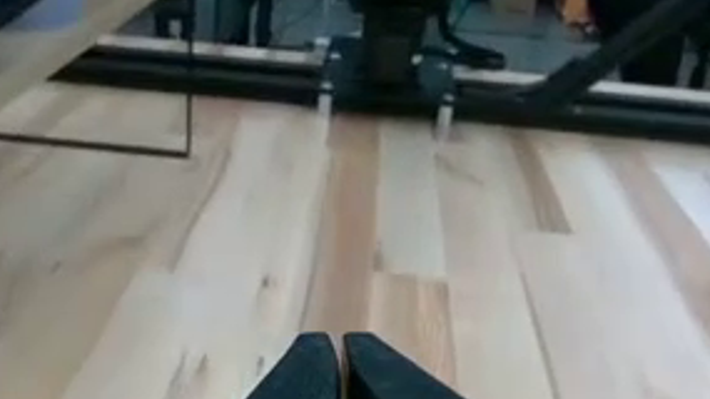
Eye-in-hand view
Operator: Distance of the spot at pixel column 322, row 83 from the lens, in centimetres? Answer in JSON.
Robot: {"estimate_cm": 72.4}
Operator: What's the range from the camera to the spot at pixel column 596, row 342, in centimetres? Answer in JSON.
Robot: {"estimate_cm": 43.0}
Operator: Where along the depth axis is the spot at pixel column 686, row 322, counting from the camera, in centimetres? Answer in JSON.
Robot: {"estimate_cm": 46.0}
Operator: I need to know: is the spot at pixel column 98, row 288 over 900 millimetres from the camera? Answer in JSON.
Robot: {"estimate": false}
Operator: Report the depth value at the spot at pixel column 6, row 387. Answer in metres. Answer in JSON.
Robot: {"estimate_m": 0.337}
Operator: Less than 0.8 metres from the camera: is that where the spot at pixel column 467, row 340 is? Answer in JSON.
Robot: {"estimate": true}
